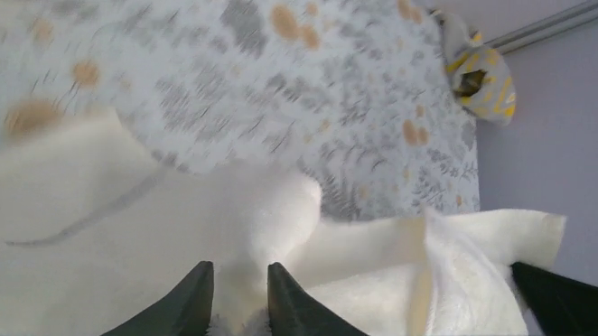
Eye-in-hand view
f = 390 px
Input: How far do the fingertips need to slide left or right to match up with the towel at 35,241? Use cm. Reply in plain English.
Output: Lining my fingers up with the towel at 35,241 takes a sideways move of 13.3 cm to the left.
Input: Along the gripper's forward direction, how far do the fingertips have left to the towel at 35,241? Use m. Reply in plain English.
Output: Moving straight along its axis, the tool tip reaches the level of the towel at 35,241 after 0.068 m.
